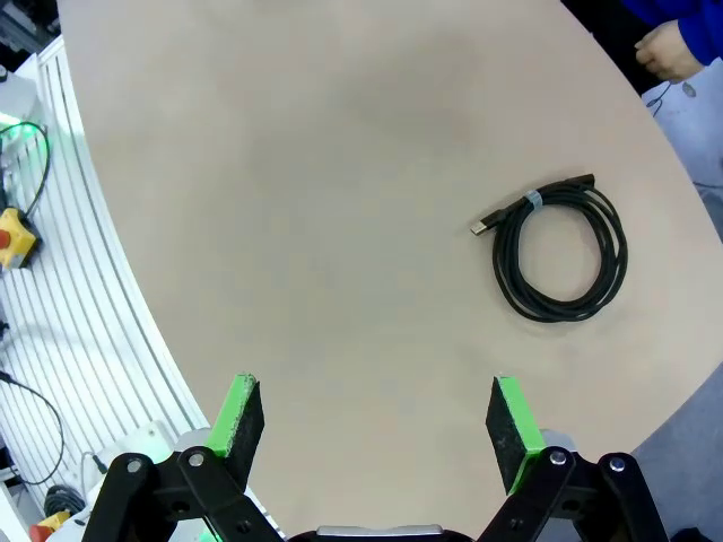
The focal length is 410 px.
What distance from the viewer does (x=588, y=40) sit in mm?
381

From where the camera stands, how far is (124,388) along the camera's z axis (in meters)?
0.528

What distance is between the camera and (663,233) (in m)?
0.361

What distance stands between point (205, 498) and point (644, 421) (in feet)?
1.452

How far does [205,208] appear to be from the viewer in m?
0.388

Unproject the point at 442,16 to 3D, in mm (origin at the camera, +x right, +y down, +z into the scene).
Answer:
(88, -298, 391)

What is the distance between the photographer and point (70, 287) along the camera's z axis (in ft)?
1.791

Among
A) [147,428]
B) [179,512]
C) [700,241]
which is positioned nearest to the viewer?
[179,512]

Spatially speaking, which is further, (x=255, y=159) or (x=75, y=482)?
(x=75, y=482)

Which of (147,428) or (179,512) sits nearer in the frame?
(179,512)

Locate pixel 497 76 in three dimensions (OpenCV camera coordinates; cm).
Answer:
(14.2, -21.6, 38.2)

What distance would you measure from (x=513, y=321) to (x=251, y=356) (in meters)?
0.249

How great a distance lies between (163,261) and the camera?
38.6cm

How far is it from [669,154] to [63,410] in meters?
0.953

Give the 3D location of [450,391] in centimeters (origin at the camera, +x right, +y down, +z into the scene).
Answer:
(7.9, 10.3, 36.3)

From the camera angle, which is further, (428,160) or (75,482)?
(75,482)

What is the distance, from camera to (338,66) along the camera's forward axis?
1.286 ft

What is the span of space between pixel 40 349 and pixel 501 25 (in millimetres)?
844

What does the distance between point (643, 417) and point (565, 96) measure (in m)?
0.357

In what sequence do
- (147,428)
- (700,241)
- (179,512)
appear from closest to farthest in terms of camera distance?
(179,512)
(700,241)
(147,428)

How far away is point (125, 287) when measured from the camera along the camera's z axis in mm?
540

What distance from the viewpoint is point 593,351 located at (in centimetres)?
35.7
